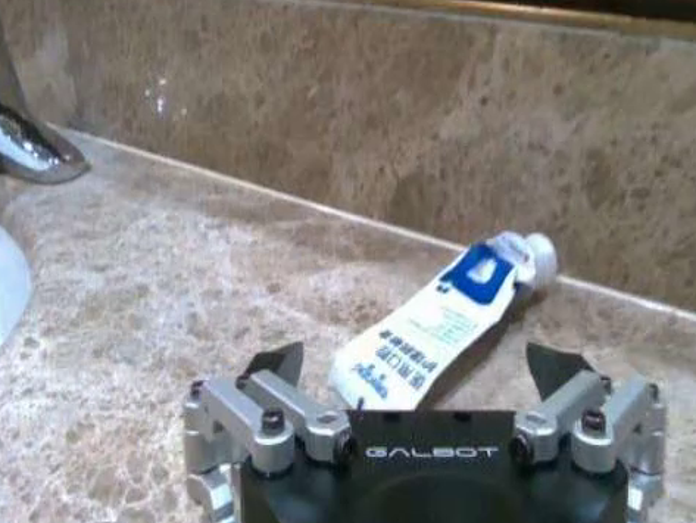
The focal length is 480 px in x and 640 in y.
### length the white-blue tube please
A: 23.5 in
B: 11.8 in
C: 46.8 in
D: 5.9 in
D

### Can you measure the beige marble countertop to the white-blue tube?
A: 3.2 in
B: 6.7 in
B

